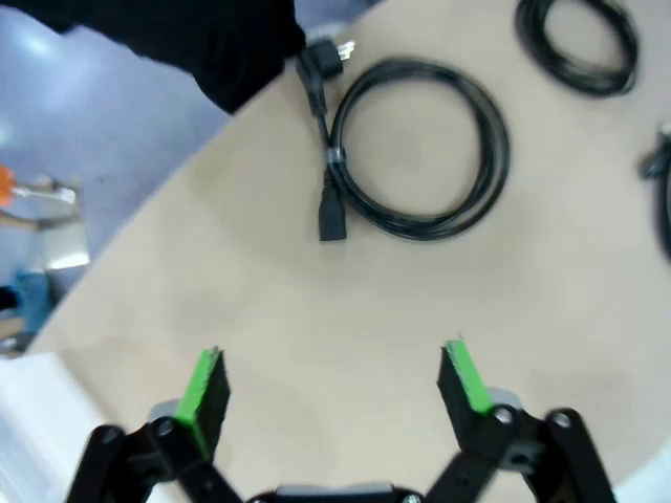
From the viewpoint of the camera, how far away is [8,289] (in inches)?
49.62

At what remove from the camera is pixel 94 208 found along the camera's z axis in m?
1.371

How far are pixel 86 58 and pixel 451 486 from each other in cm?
197.5

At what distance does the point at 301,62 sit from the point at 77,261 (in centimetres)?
158.8

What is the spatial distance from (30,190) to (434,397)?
1.665m

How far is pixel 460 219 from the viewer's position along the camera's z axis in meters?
0.312

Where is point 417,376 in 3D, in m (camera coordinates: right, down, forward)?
(0.077, 0.109, 0.333)

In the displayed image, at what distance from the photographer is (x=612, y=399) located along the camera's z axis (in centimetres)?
30.6

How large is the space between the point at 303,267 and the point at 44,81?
1.995m

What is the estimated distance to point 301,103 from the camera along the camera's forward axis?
323 millimetres

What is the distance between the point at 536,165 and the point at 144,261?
0.392 meters

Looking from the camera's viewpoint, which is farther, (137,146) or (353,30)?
(137,146)

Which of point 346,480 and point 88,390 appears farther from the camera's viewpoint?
point 88,390

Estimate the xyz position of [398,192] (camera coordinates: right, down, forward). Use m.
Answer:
(0.055, -0.057, 0.319)

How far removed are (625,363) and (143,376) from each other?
1.721ft

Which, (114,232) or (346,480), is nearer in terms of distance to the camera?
(346,480)

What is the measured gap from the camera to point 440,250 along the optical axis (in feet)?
1.046

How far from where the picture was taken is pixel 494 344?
320 mm

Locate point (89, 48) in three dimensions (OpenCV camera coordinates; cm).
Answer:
(-114.0, -97.7, 131.3)

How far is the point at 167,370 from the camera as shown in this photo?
372 mm

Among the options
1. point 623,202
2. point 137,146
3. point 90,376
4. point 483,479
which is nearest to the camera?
point 483,479

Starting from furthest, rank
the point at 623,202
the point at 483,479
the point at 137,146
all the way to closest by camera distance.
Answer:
the point at 137,146, the point at 623,202, the point at 483,479

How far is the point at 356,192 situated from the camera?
0.314 meters
